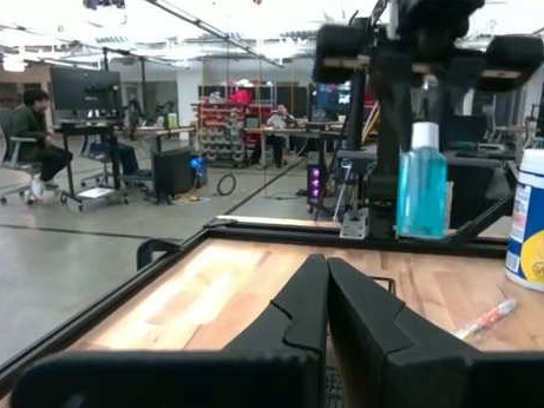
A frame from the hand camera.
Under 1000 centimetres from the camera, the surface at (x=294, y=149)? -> Yes.
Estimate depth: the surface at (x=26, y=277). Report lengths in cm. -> 221.0 centimetres from the camera.
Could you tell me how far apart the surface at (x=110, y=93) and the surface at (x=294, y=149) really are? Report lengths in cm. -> Somewhere around 221.4 centimetres.
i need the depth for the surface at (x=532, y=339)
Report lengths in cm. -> Close to 42.8 centimetres.
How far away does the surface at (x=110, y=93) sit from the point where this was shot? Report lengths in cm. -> About 352.7 centimetres.
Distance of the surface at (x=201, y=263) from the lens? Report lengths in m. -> 0.645 metres from the camera.
